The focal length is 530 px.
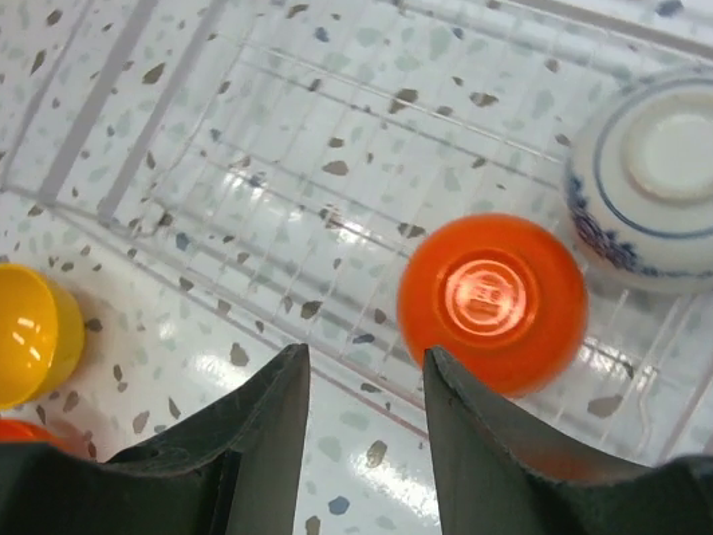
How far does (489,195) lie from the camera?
0.371 m

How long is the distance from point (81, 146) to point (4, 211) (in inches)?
3.89

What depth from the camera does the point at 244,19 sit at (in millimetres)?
456

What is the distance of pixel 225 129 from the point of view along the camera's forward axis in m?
0.443

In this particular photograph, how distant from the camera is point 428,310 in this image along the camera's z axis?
0.281 meters

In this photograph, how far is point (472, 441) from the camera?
3.24 inches

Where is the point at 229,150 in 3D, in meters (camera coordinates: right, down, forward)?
(-0.104, -0.095, 0.438)

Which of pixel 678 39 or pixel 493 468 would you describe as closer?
pixel 493 468

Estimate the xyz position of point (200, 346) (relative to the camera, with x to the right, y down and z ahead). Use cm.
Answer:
(-12.3, 6.3, 41.5)

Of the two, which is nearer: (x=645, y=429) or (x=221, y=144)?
(x=645, y=429)

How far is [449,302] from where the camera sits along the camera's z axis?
0.900ft

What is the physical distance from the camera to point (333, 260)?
15.59 inches

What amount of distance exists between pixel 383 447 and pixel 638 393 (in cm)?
16.9

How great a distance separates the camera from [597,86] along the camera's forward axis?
1.187 ft

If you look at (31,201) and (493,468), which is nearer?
(493,468)

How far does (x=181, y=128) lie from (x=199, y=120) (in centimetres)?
1.7

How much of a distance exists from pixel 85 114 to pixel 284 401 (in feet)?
1.575

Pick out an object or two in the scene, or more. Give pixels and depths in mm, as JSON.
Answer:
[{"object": "red-orange bowl", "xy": [491, 299], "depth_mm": 266}, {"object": "blue-patterned bowl", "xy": [676, 179], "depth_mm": 235}]
